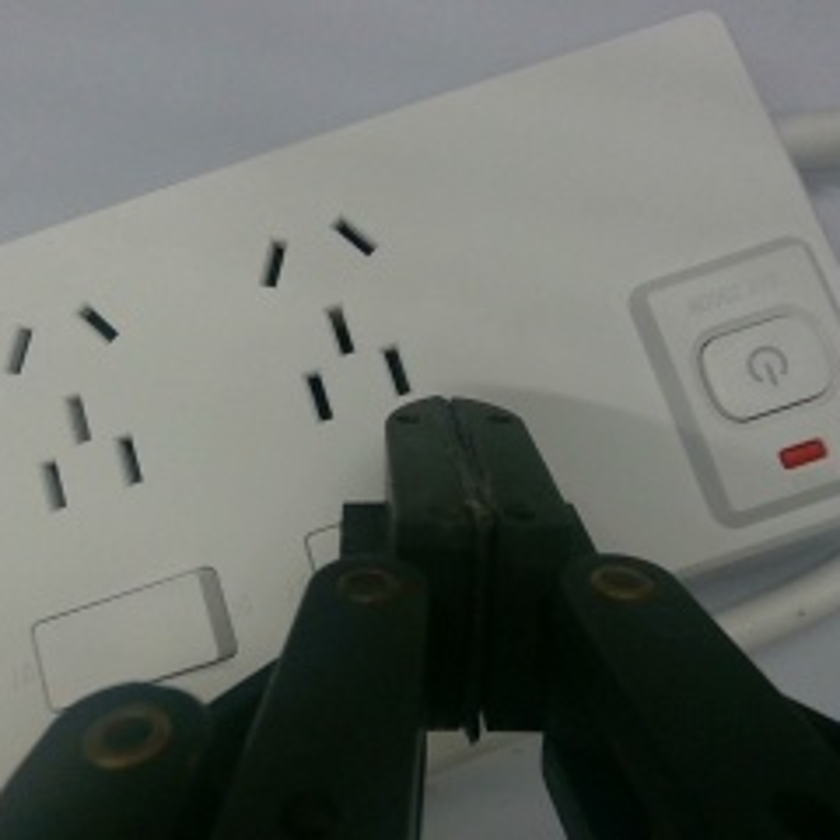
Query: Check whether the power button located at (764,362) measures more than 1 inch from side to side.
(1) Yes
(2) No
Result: 2
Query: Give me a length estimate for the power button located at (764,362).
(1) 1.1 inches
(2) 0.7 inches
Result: 2
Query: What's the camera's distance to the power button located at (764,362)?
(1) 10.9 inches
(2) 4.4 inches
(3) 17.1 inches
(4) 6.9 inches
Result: 2
